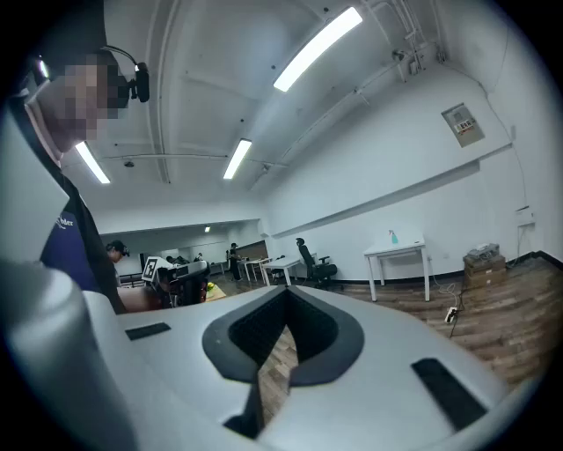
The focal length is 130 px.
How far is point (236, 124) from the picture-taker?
2163mm

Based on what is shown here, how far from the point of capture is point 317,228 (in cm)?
312.7

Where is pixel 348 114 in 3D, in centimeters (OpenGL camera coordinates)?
(119.4, 204.2, -199.9)

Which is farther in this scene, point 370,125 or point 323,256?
point 323,256

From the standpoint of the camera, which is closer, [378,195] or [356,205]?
[378,195]

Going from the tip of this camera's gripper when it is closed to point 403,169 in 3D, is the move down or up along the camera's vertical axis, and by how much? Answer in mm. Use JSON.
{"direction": "up", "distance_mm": 820}

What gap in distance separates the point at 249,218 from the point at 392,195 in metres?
3.830

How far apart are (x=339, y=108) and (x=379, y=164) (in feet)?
4.124

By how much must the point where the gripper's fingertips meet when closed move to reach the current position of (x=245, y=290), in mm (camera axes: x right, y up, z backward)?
(-1271, -2115, -3707)

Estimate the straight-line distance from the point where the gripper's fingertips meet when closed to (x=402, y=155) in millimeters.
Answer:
2443

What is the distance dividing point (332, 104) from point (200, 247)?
6.604 m

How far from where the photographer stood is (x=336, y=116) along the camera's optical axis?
207.9cm

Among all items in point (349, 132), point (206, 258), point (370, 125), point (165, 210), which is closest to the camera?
point (370, 125)

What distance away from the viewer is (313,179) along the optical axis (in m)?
2.873

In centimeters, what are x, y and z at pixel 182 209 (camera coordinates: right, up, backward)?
(-285.1, 33.7, -309.2)

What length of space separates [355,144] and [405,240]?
1782mm

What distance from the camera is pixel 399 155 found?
1509 millimetres

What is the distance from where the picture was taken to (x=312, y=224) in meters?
3.222

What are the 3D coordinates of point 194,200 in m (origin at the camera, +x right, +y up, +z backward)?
(-2.631, 0.607, -3.350)

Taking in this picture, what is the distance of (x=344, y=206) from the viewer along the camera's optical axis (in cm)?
235.8

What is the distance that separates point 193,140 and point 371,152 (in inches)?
135.15

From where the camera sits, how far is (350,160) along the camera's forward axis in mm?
2156

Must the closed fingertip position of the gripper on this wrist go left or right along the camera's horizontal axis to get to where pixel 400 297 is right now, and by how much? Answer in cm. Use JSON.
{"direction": "right", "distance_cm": 165.6}

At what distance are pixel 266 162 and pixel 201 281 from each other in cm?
320.4

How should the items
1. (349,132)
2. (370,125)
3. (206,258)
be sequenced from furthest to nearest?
(206,258) → (349,132) → (370,125)

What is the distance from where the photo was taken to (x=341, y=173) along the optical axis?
2.331 m

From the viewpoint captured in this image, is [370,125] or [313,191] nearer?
[370,125]
